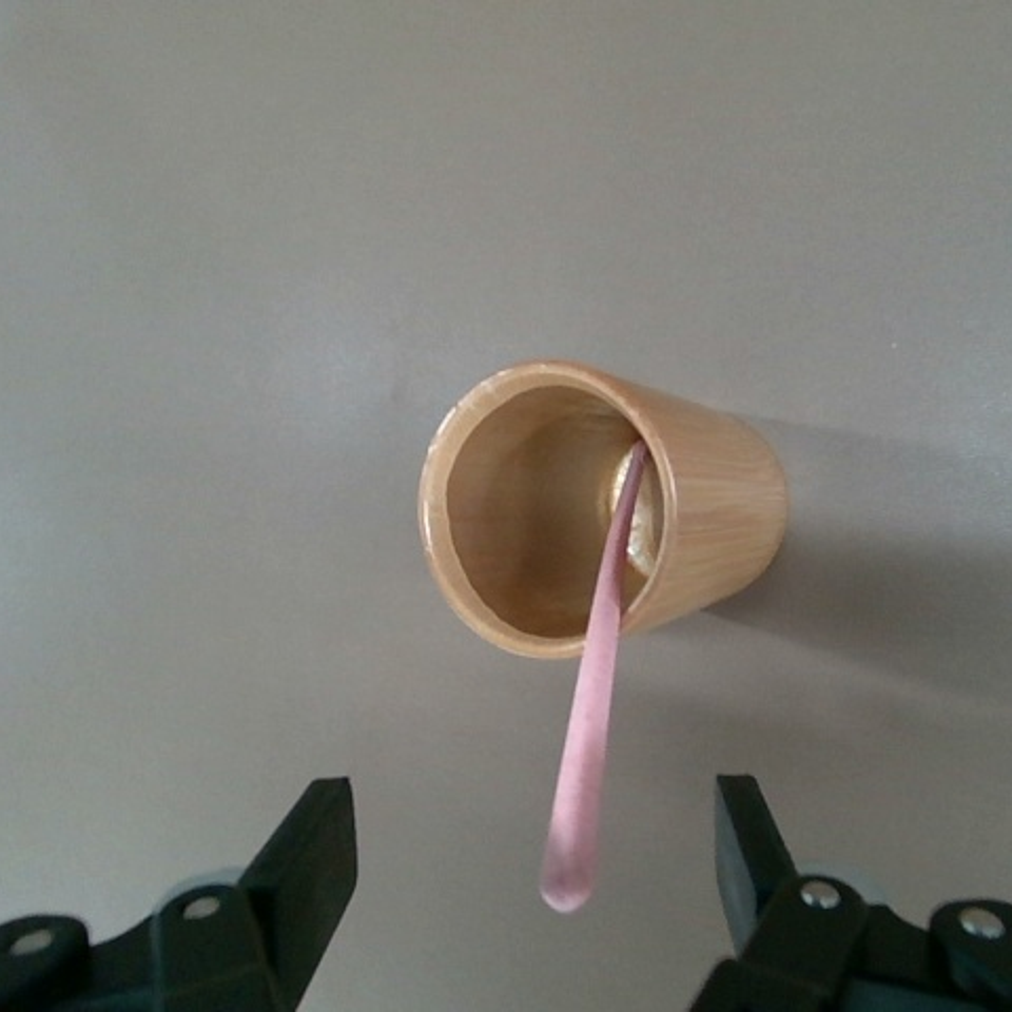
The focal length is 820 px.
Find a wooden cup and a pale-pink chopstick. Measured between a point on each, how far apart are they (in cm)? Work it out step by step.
Wooden cup: at (528, 458), depth ~ 28.9 cm
Pale-pink chopstick: at (574, 823), depth ~ 15.7 cm
Difference across the image ~ 8.1 cm
Depth difference = 28.9 - 15.7 = 13.2 cm
Distance = sqrt(difference across the image**2 + depth difference**2) = sqrt(8.1**2 + 13.2**2) = 15.5 cm
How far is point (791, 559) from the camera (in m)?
0.320
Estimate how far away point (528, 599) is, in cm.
26.5
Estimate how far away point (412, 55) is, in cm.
40.0
